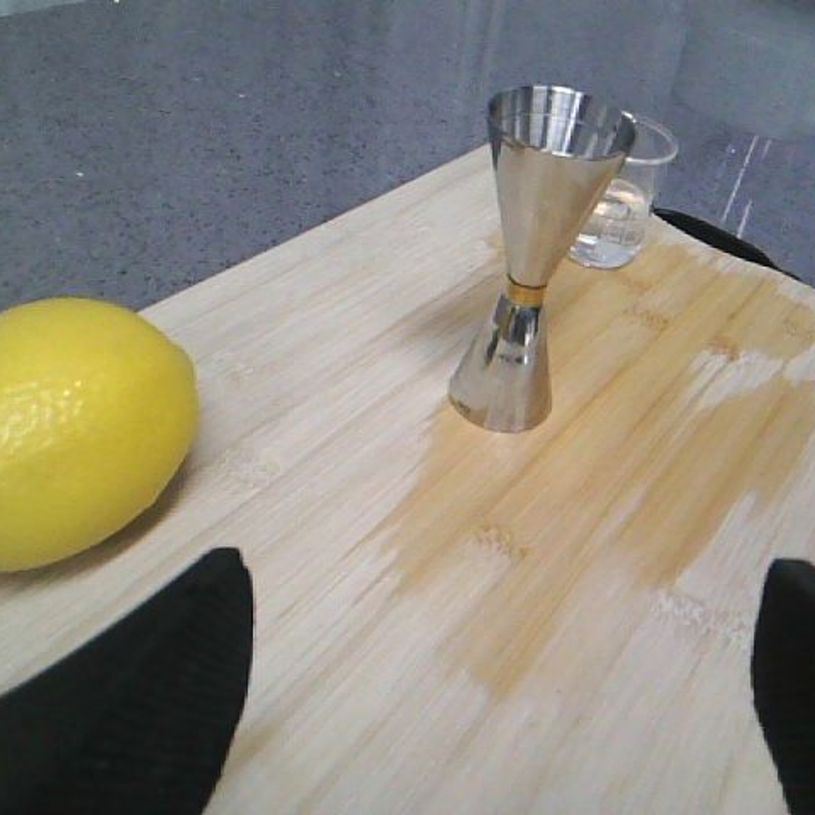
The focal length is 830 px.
Should you shift left or right to be lined up with the lemon?
Answer: left
In 3D, how far are the fingertips from the jigger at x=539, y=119 (centimeters)? Digits only.
Answer: 19
What advance is still needed to bring the fingertips level with the lemon (centimeters)? Digits only.
Answer: 10
